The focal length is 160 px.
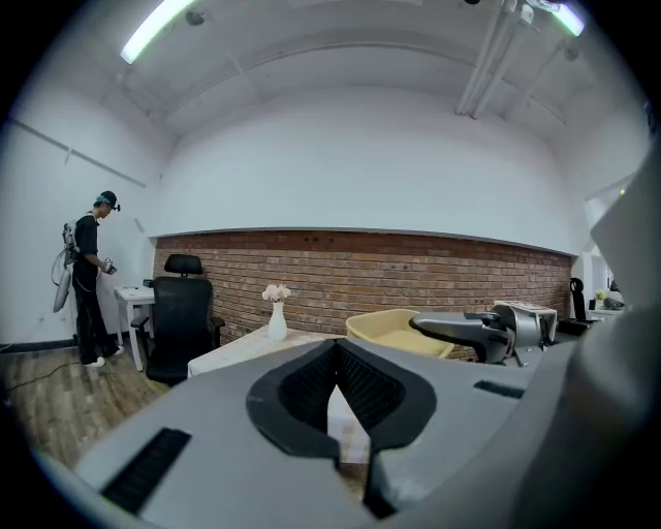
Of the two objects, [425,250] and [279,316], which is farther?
[425,250]

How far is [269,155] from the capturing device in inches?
44.46

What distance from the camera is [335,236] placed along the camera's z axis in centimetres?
115.4

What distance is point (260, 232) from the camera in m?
1.25

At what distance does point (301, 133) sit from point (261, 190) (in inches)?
24.38

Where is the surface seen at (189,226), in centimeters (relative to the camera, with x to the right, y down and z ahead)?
(-142.6, -37.1, 121.7)

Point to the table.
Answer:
[259,352]

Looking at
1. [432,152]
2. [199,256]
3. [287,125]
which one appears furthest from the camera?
[199,256]

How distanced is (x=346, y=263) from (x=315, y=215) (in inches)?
16.02

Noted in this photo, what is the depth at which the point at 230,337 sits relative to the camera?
1.20 m

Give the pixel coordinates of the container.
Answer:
[397,330]

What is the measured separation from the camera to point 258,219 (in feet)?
3.59

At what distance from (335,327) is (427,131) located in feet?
5.70

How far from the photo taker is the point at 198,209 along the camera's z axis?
3.955 ft

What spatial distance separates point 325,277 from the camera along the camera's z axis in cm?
113.2

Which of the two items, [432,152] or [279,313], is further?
[432,152]

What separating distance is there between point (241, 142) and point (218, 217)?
82.6 centimetres

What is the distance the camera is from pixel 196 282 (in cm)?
118.6

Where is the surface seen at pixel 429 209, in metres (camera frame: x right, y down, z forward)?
(0.658, -0.371, 0.927)
